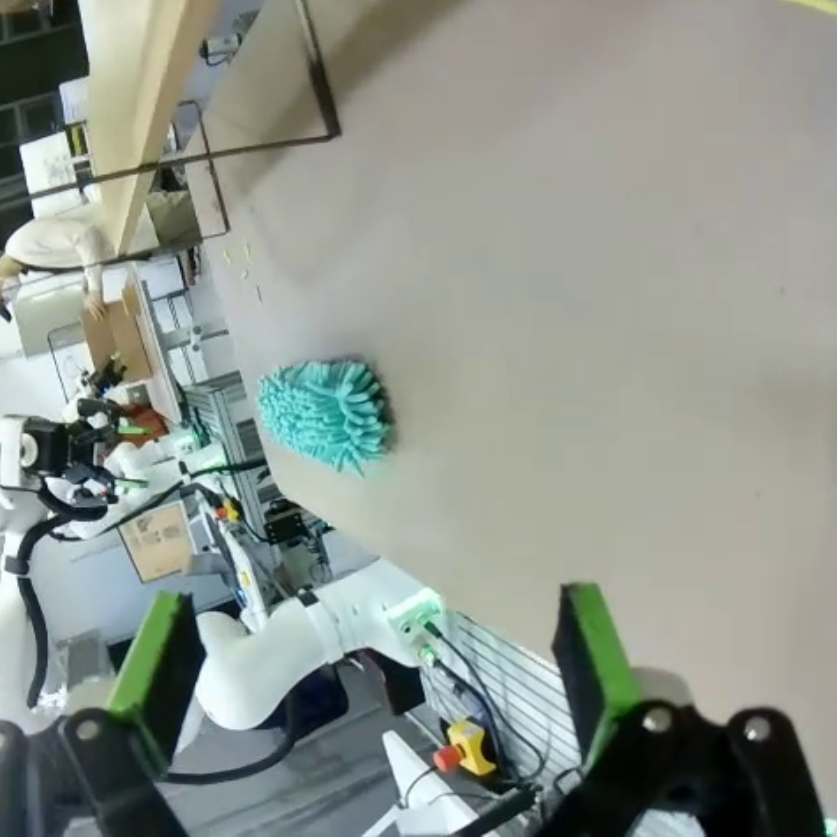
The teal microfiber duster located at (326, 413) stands 6.0 cm high.
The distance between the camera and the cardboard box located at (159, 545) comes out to 309.7 cm.
